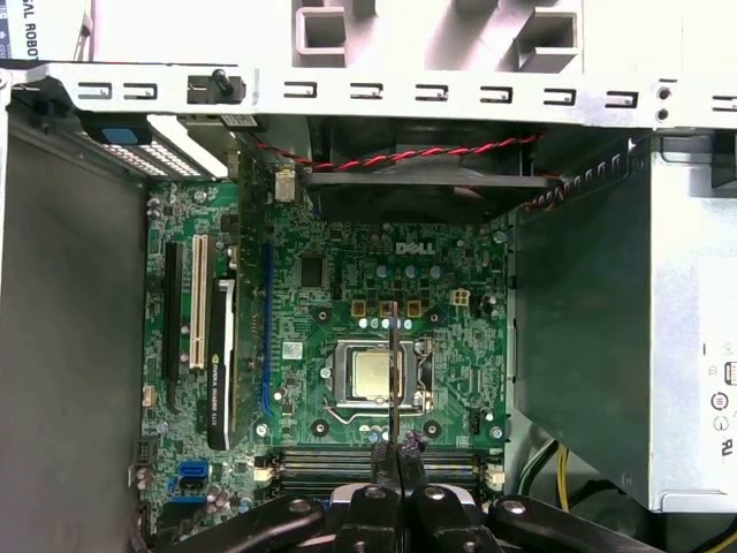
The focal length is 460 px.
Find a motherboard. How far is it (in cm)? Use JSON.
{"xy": [272, 298], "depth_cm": 30.4}
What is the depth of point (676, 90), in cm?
15.6
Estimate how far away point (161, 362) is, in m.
0.29
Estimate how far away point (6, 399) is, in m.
0.19
